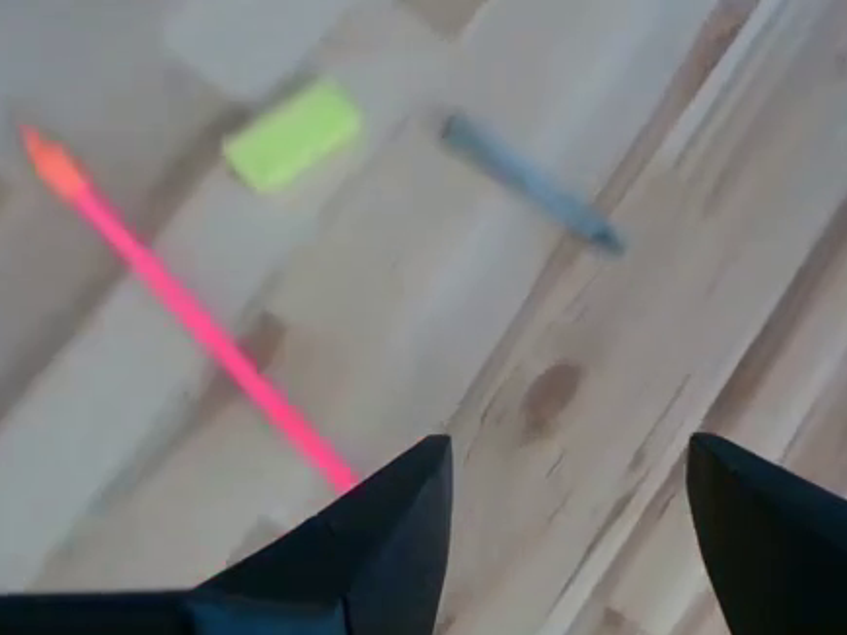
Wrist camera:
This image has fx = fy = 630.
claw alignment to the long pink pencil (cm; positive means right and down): [-16.8, -3.8]
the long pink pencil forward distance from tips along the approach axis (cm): 12.5
